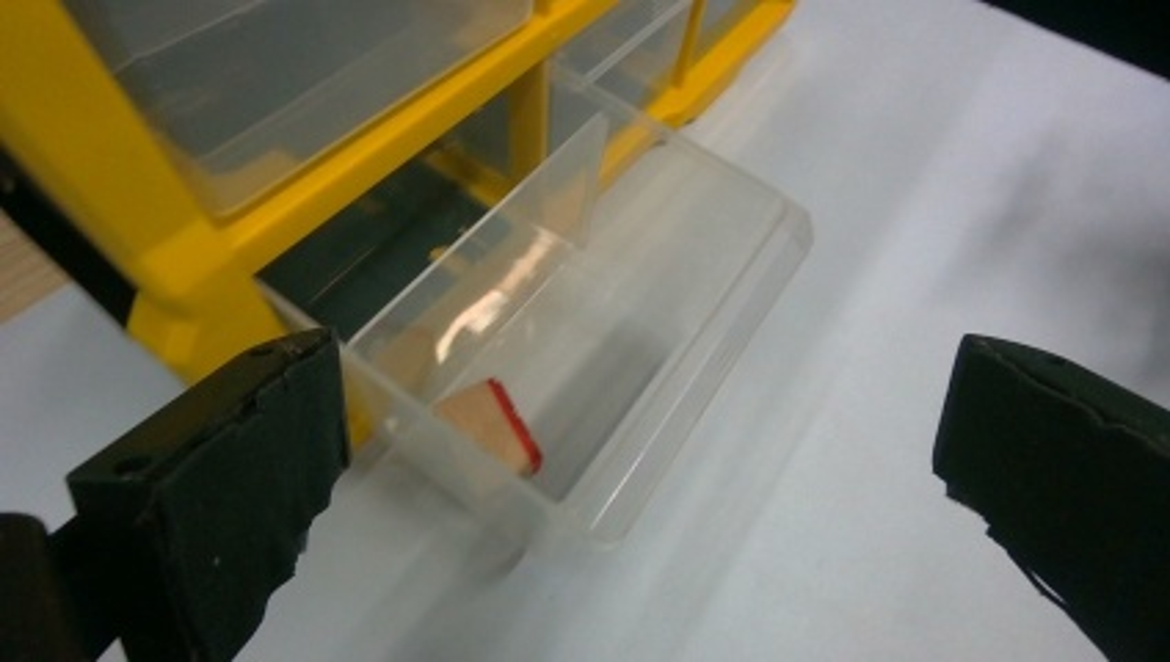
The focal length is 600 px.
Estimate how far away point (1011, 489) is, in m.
0.07
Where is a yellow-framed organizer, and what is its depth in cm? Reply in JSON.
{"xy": [189, 255], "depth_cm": 12.0}
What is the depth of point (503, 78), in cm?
18.1
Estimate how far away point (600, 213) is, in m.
0.24
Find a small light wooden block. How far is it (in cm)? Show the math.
Pixel: (476, 409)
Edge pixels: (459, 391), (539, 451)
Size in the image = √((539 − 459)² + (451 − 391)²) = 100 px
Actual size ≈ 3.4 cm
Distance from the camera = focal length × actual size / size in the image = 600 × 3.4 / 100 = 20.4 cm
